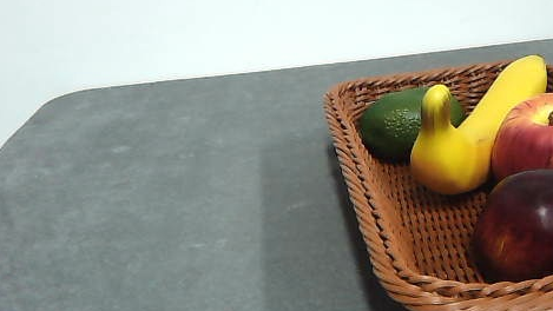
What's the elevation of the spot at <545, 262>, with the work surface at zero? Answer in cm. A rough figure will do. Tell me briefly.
It's 4 centimetres up.

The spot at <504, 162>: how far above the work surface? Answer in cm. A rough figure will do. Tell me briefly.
It's 5 centimetres up.

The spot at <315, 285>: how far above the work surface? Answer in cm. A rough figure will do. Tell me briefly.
Its height is 0 centimetres.

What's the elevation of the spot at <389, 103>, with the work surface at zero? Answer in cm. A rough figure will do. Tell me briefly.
Its height is 6 centimetres.

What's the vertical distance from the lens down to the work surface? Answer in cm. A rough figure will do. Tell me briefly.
It's 21 centimetres up.

